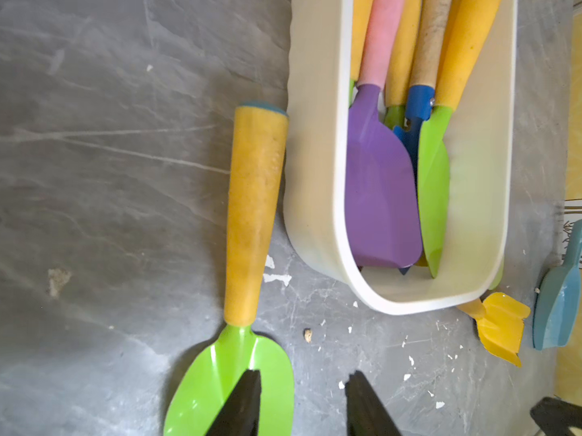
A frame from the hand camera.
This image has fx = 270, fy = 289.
Does the shovel at (241, 352) appear on the left or right relative to the tool tip? Return JSON.
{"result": "left"}
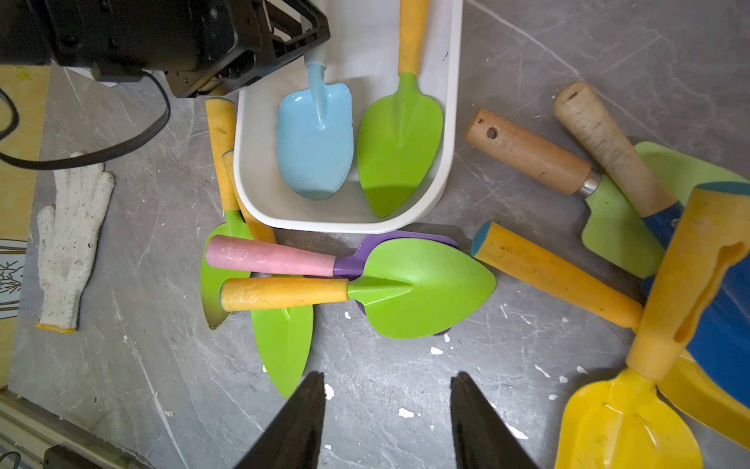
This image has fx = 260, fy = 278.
Does the yellow handle at (410, 33) appear on the left or right relative to the tool tip? Return JSON.
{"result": "right"}
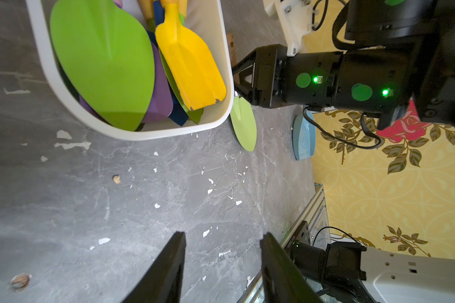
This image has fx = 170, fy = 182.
Does the white storage box at (204, 22) appear on the left or right relative to the tool tip? Return JSON.
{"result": "left"}
